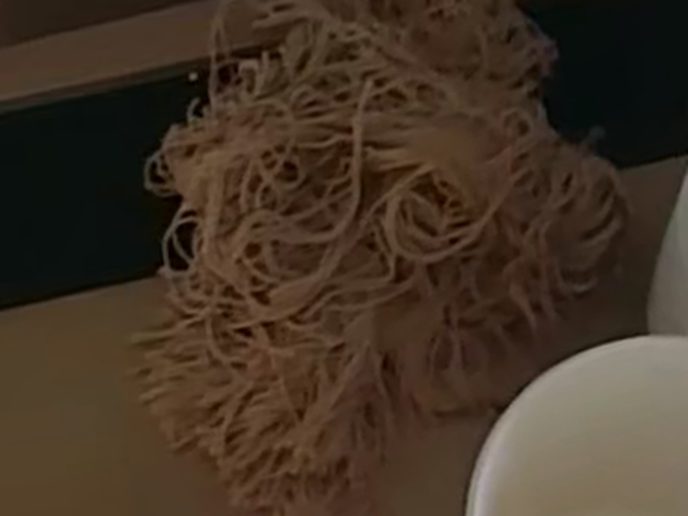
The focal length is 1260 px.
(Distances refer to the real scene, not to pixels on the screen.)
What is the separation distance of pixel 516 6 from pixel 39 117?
0.918ft

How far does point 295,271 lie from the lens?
1.991ft

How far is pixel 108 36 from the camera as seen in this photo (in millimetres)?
747

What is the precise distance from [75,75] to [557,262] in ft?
1.008

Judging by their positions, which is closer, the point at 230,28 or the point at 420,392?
the point at 420,392

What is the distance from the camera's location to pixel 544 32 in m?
0.724

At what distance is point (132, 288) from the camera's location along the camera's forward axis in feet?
2.164

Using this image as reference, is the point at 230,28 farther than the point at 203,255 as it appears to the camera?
Yes

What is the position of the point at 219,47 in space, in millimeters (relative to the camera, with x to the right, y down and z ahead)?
(-72, -123, 734)

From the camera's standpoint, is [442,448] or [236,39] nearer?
[442,448]

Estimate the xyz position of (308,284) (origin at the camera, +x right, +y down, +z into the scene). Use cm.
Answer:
(-1.7, 1.3, 60.2)

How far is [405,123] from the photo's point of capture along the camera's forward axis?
0.613 meters

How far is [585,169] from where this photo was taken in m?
0.616

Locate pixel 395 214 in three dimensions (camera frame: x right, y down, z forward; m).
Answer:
(0.024, -0.020, 0.593)

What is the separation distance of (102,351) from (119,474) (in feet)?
0.223

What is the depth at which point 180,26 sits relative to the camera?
752mm

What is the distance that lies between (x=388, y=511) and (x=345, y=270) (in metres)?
0.117

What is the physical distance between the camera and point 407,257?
602 mm

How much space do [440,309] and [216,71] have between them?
213mm

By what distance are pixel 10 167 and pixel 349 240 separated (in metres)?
0.224

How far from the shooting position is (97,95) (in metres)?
0.731
